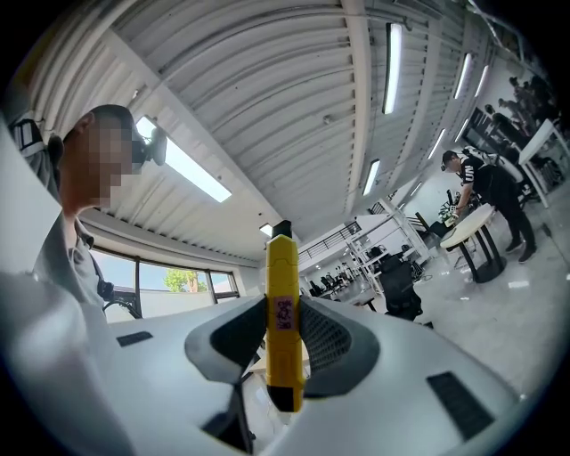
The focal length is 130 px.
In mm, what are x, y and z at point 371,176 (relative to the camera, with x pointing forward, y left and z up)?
(2588, -2033, 1229)

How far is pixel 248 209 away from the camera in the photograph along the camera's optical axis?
2.60 metres

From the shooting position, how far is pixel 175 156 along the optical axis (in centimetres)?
93.9

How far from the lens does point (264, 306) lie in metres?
0.10

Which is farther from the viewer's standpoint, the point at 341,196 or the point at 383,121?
the point at 341,196

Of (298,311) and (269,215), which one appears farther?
(269,215)

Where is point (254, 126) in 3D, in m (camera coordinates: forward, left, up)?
(1.361, 0.318, 1.258)

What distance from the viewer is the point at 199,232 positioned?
99.95 inches

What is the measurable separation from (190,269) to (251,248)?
1855 mm

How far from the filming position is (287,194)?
2696 mm

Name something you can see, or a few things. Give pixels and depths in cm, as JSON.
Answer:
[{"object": "utility knife", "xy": [283, 294], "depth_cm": 10.8}, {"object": "small paper-like label", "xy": [284, 314], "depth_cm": 10.4}]

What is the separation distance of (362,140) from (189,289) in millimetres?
4510

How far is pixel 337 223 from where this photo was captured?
5058 millimetres

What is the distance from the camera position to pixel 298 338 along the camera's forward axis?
3.82 inches

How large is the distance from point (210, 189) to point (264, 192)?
113.8 centimetres

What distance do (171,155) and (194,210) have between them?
49.23 inches

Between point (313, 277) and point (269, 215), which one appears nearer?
point (269, 215)

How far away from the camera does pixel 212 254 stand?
3224 mm
